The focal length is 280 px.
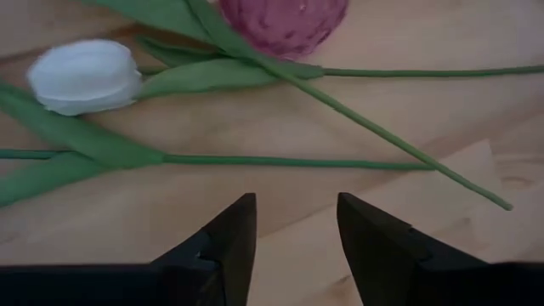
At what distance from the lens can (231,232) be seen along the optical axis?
0.228 ft

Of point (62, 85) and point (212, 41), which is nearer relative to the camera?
point (62, 85)

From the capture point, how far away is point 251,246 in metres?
0.087

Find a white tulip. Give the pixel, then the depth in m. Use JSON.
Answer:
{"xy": [85, 76], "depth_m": 0.121}

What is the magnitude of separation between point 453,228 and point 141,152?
224 mm

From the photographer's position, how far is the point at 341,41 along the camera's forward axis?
0.180 meters

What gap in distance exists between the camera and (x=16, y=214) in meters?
0.138

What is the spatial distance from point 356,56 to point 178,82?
0.116 metres

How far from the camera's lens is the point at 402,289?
2.34 inches

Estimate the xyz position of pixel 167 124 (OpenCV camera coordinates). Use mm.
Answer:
(-60, -18, 156)

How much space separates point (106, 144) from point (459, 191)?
0.240 metres

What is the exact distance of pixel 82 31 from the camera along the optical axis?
0.471 feet

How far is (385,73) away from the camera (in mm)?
187

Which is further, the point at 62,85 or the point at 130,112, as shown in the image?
the point at 130,112

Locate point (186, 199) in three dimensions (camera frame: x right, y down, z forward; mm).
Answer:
(-51, 25, 159)

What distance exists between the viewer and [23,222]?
13.9 cm

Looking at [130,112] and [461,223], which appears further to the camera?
[461,223]

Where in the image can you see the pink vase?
[285, 20]

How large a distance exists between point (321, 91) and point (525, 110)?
7.07 inches
